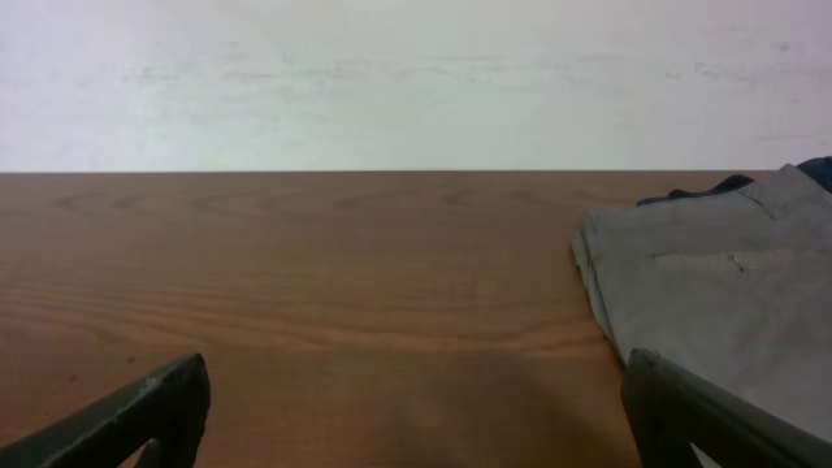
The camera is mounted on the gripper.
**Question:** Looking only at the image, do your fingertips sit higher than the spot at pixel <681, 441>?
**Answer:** yes

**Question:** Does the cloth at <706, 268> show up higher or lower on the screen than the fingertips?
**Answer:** higher

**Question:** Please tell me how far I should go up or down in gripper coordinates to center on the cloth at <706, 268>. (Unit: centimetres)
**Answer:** down by 8.8

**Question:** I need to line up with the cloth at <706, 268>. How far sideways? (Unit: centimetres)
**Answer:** right by 22.5

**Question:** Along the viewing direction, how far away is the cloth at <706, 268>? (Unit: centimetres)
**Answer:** 32.1

